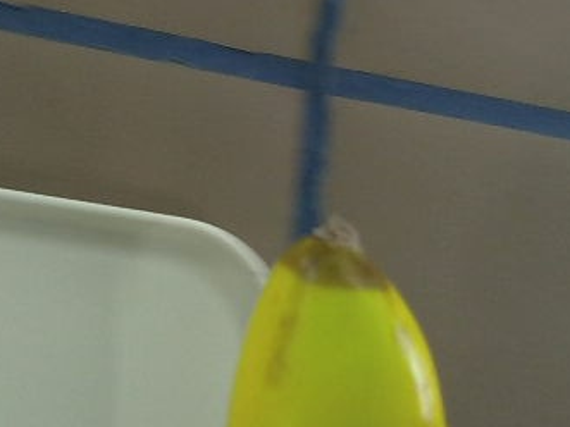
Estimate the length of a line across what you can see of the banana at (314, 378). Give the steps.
Real span ≈ 3.7 cm
Endpoints: (235, 378), (436, 378)
Apparent span = 436 − 235 = 201 px
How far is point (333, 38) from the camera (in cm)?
27.0
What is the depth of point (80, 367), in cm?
24.5
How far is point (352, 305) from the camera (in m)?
0.146
